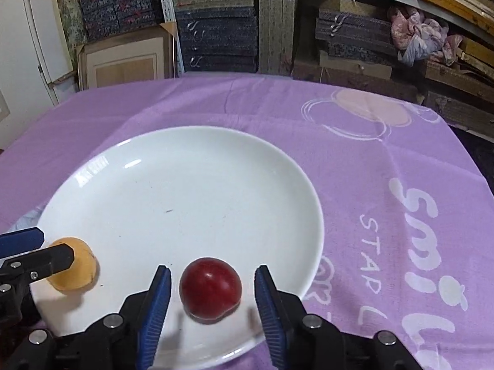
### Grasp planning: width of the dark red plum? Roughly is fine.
4 centimeters

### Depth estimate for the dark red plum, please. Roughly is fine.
15 centimeters

